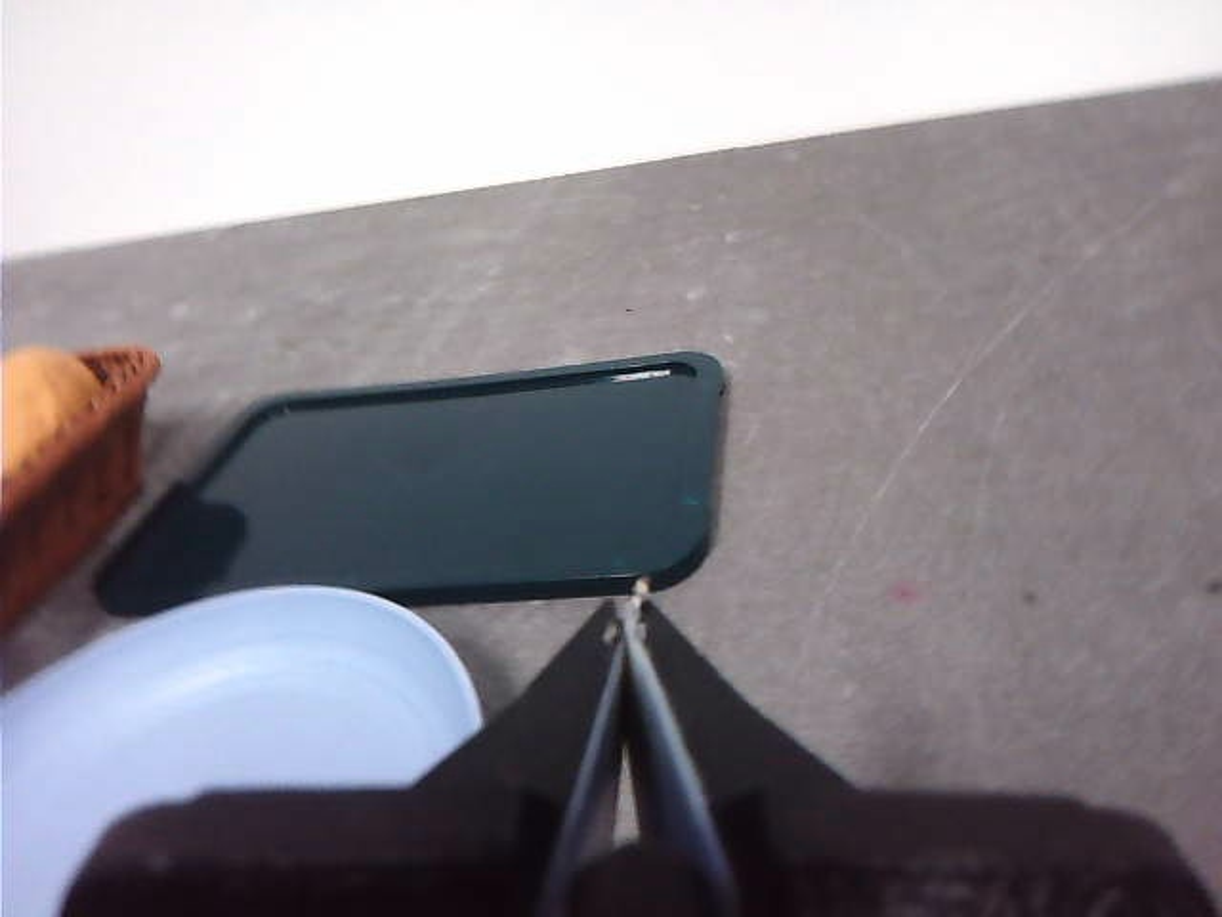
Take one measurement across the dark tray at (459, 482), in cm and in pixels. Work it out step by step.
Real size ~ 27.4 cm
Opposite edges: (130, 530), (720, 466)
Size in pixels = sqrt((720 - 130)**2 + (530 - 466)**2) = 593 px
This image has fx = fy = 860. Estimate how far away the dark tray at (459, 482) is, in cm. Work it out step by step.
Depth = focal length * real size / size in pixels = 860 * 27.4 / 593 = 39.7 cm
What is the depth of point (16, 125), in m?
0.81
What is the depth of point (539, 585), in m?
0.31
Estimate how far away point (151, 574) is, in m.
0.38
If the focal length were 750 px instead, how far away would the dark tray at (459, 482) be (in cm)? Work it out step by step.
Depth = focal length * real size / size in pixels = 750 * 27.4 / 593 = 34.7 cm
